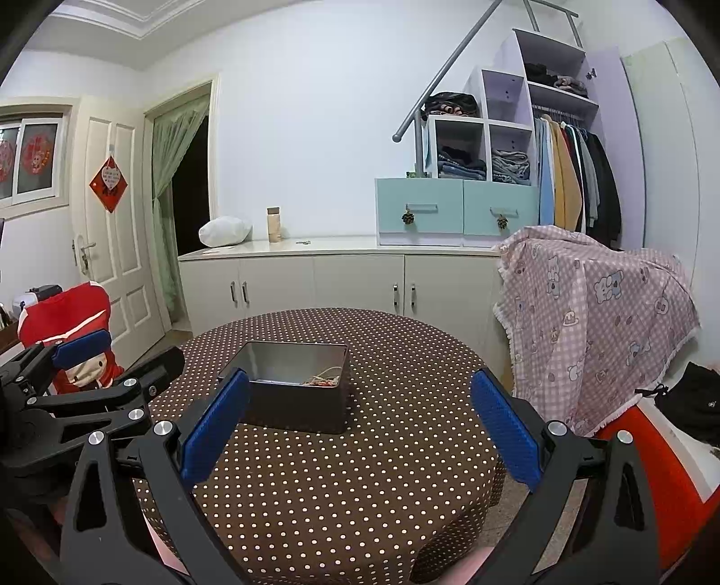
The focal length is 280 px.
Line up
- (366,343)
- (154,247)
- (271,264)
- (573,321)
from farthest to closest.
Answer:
(154,247) > (271,264) > (573,321) > (366,343)

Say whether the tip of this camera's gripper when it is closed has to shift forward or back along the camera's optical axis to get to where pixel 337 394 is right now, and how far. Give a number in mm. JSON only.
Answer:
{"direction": "forward", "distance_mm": 134}

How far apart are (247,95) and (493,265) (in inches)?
68.76

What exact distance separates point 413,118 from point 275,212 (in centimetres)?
87.0

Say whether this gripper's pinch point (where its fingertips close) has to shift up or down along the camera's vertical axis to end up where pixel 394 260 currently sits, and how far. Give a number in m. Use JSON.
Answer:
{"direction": "up", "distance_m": 0.166}

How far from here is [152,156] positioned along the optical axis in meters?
1.679

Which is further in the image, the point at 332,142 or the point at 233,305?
the point at 332,142

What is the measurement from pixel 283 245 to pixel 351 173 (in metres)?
0.549

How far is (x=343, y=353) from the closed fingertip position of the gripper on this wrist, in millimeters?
225

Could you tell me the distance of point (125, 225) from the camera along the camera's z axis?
1.494m

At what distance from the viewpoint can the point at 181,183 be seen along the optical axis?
1996 mm

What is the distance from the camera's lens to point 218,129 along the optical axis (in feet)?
4.750

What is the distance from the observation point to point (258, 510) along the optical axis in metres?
0.177

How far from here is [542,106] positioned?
986 millimetres

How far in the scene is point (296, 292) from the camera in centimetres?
118.4

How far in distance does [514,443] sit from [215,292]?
1403 mm

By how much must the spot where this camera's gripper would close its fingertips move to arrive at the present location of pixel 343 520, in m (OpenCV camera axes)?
(-0.014, 0.153, 0.045)

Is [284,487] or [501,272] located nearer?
[284,487]

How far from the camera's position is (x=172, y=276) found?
218.3 cm

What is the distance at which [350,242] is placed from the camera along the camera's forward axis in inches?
51.46

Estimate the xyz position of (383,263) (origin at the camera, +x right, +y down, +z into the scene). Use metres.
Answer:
(0.094, -0.116, 1.097)

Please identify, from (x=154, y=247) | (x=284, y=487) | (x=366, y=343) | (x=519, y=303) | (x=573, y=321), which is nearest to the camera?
(x=284, y=487)

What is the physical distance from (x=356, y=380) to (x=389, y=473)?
16.6 centimetres

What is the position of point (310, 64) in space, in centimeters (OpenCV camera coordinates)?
(-29.4, -138.5, 123.9)

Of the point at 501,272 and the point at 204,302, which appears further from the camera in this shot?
the point at 204,302

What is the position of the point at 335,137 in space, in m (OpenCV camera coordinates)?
(-0.136, -0.874, 1.381)

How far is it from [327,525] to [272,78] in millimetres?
1977
